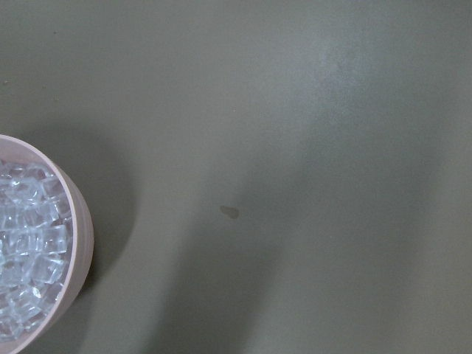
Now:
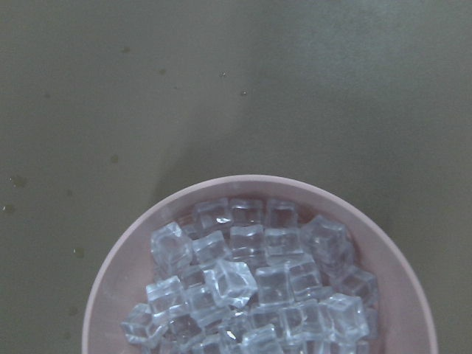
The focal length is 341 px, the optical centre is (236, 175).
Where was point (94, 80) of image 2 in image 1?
out of view
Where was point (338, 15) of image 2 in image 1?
[125, 50]
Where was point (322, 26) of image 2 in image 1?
[113, 57]
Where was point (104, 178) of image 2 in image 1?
out of view
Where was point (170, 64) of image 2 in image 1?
[9, 79]
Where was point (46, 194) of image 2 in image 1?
out of view
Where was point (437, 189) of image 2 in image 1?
[176, 170]
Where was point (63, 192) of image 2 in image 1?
out of view
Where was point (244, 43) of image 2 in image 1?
[60, 66]
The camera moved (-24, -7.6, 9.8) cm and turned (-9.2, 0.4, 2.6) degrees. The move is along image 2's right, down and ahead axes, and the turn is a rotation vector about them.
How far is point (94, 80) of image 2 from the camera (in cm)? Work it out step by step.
Match in image 1: out of view, so can't triangulate
Depth by eye ≈ 31.4 cm
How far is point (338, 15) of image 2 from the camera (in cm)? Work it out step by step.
Match in image 1: (125, 50)
Lens distortion: small
With the camera's turn undone = (125, 50) rotated by (9.2, -0.4, -2.6) degrees = (107, -11)
Parallax in x = 107 - 338 = -231 px
Pixels from centre = 107 - 236 = -129 px
Depth = (focal length × move right - pixels from centre × move ahead) / parallax = (341 × (-24) - (-129) × 9.8) / (-231) = (-8184 - (-1264.2)) / (-231) = -6919.8 / (-231) = 30.0 cm
